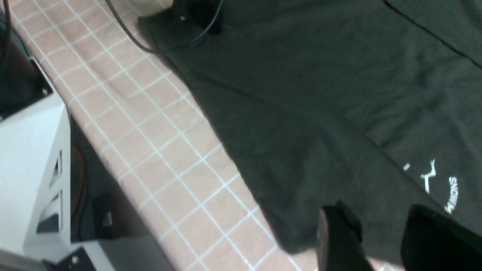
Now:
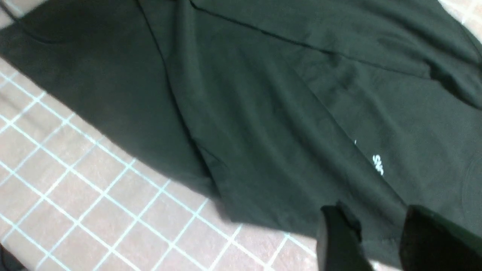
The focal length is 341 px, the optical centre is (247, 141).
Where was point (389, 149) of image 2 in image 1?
[467, 172]
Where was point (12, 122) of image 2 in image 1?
[142, 90]
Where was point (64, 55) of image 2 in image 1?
[190, 46]
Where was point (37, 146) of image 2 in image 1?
[157, 111]
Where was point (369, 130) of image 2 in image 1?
[449, 152]
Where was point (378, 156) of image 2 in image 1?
[454, 178]
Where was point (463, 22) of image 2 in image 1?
out of view
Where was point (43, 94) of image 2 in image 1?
[168, 72]
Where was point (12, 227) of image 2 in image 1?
[126, 168]
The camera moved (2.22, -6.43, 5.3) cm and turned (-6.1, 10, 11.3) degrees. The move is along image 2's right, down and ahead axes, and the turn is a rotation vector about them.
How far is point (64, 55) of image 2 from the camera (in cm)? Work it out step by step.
In image 1: (190, 46)
Lens distortion: small
With the camera's turn undone = (190, 46) rotated by (6.1, -10, -11.3) degrees = (100, 20)
Parallax in x = 100 - 64 = 36 px
Pixels from centre = 100 - 247 = -147 px
Depth = (focal length · move right - pixels from centre · move ahead) / parallax = (341 · 2.22 - (-147) · 5.3) / 36 = (757.02 - (-779.1)) / 36 = 1536.12 / 36 = 42.7 cm
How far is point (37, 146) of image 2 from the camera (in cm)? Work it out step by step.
In image 1: (157, 111)
Lens distortion: small
With the camera's turn undone = (157, 111) rotated by (6.1, -10, -11.3) degrees = (80, 97)
Parallax in y = 97 - 146 = -49 px
Pixels from centre = 97 - 141 = -44 px
Depth = (focal length · move down - pixels from centre · move ahead) / parallax = (341 · (-6.43) - (-44) · 5.3) / (-49) = (-2192.63 - (-233.2)) / (-49) = -1959.43 / (-49) = 40.0 cm
